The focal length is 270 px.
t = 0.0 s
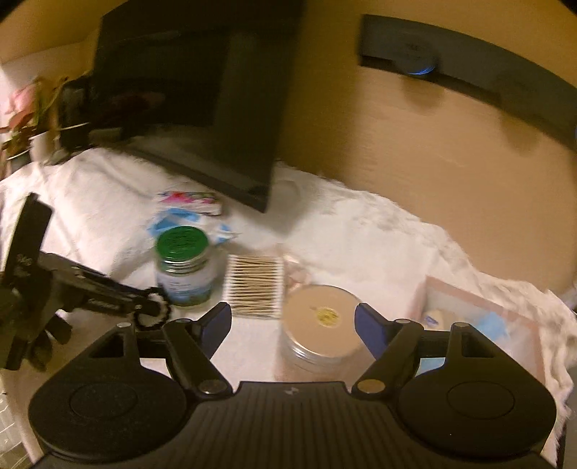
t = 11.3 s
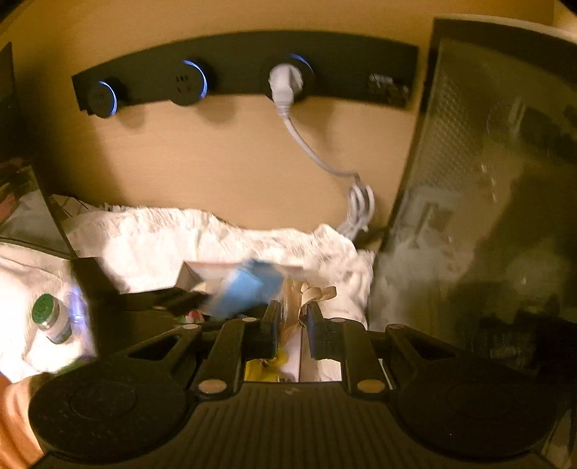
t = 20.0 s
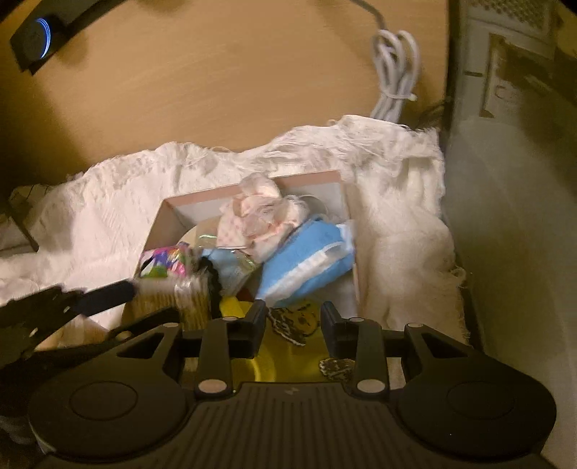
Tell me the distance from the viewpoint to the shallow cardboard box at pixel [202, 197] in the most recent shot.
25.9 cm
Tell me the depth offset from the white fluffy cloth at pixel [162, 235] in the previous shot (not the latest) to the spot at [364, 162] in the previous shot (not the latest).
-9.6 cm
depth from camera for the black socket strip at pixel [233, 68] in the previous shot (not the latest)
25.8 cm
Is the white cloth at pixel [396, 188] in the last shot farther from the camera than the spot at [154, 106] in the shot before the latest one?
No
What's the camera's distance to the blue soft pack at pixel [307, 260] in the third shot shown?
16.8 cm
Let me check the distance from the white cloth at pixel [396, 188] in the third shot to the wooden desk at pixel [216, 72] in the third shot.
21.5 cm
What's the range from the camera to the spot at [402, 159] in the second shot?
32.4 cm
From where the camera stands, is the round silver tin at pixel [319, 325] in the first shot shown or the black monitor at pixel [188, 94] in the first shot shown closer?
The round silver tin
